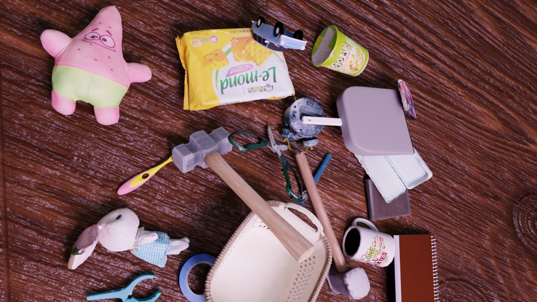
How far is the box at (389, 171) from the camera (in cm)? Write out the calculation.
Edge pixels: (355, 153), (386, 202)
Actual size across the view ≈ 13.5 cm
Size in the image = √((386 - 355)² + (202 - 153)²) = 58 px
Focal length ≈ 380 px
Depth = focal length × actual size / size in the image = 380 × 13.5 / 58 = 88.4 cm
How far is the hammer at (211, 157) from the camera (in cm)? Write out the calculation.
Edge pixels: (197, 131), (298, 262)
Actual size across the view ≈ 30.1 cm
Size in the image = √((298 - 197)² + (262 - 131)²) = 165 px
Depth = focal length × actual size / size in the image = 380 × 30.1 / 165 = 69.3 cm
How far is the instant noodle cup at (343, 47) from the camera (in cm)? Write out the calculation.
Edge pixels: (314, 43), (368, 58)
Actual size across the view ≈ 13.3 cm
Size in the image = √((368 - 314)² + (58 - 43)²) = 56 px
Depth = focal length × actual size / size in the image = 380 × 13.3 / 56 = 90.2 cm
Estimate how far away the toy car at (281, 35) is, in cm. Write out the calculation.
Edge pixels: (251, 27), (305, 46)
Actual size across the view ≈ 11.2 cm
Size in the image = √((305 - 251)² + (46 - 27)²) = 57 px
Depth = focal length × actual size / size in the image = 380 × 11.2 / 57 = 74.7 cm
